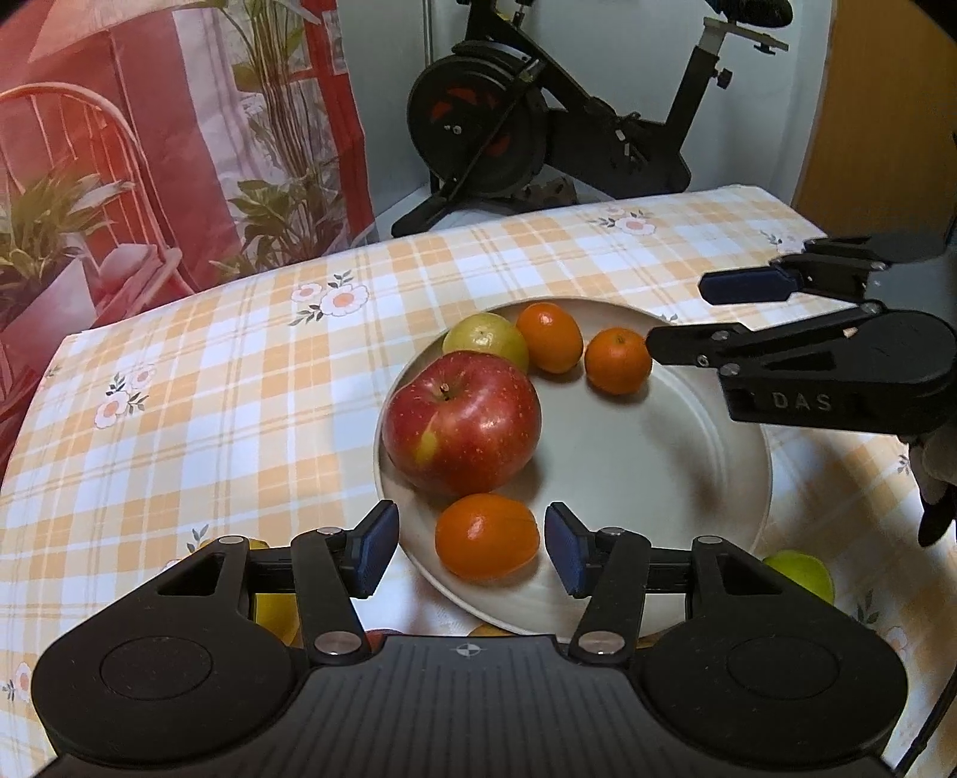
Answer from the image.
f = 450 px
Query: Which is nearer to us in this shot, the exercise bike at pixel (539, 120) or the red apple at pixel (461, 419)?
Result: red apple
Query: Depth reading at the orange at pixel (486, 536)? Answer in centimeters.
Result: 17
Query: Tell me the width of the orange at pixel (486, 536) in the real world. Answer in centimeters.
Result: 4
Query: Depth reading at the pale plate at pixel (688, 479)? Answer in centimeters.
Result: 21
Query: How far does the yellow-green fruit at pixel (486, 339) lie from the point of view of this shot? Answer in centimeters.
Result: 22
